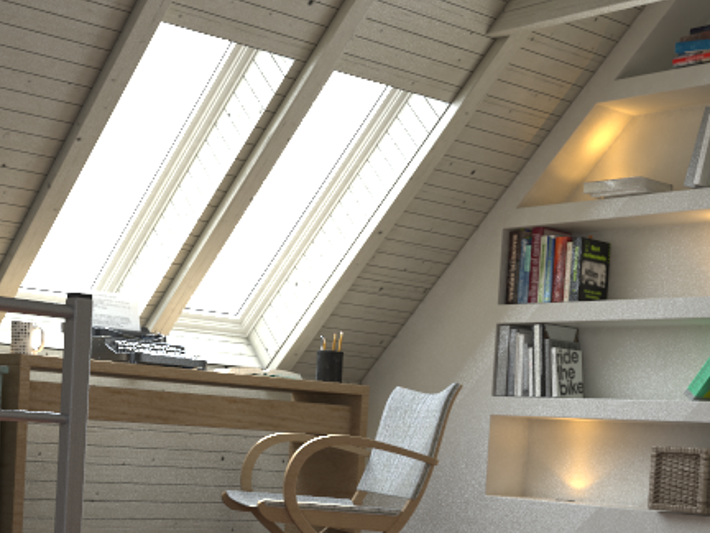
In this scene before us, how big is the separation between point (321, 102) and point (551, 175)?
0.85 meters

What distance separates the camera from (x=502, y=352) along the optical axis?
5106 millimetres

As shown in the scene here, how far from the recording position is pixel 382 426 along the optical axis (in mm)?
4317

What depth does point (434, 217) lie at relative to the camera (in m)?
5.11

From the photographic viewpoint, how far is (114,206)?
4773 millimetres

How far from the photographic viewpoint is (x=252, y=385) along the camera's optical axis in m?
4.62

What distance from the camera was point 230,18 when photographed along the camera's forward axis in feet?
13.5

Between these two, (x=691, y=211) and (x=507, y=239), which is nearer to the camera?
(x=691, y=211)

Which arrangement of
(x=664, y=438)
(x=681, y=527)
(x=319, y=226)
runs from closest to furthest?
(x=681, y=527) → (x=664, y=438) → (x=319, y=226)

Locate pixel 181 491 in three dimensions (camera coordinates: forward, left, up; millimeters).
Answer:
(5032, 611, -783)

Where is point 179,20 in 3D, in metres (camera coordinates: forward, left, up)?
(4.05, 0.47, 0.65)

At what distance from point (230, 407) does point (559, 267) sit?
1241 millimetres

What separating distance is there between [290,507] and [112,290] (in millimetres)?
1485

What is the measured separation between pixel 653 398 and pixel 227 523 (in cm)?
157

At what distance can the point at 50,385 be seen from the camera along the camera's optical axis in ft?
13.6

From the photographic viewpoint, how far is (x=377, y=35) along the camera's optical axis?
173 inches

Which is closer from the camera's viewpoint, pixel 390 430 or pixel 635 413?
pixel 390 430

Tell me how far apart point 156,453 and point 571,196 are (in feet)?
5.62

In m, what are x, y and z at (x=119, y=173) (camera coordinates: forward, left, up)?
(4.69, 0.75, 0.29)

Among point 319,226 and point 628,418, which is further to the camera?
point 319,226

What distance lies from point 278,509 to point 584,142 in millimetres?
1948

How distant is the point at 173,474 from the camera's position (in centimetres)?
501

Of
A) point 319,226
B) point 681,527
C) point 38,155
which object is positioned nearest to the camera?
point 38,155
